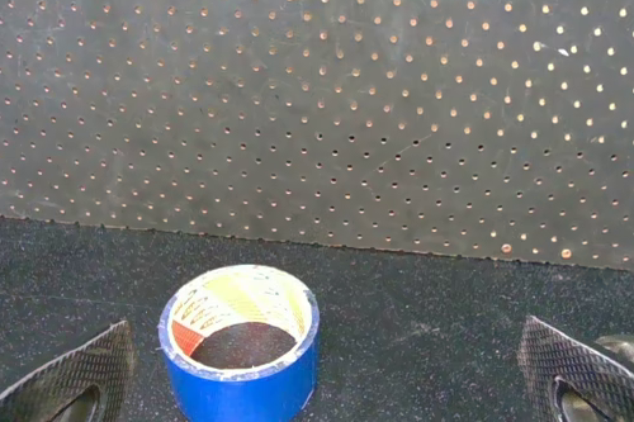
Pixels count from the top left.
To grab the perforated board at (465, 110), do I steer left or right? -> right
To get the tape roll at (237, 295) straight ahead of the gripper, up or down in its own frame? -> down
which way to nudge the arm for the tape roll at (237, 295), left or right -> left
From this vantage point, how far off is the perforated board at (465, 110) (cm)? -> about 31.4 centimetres
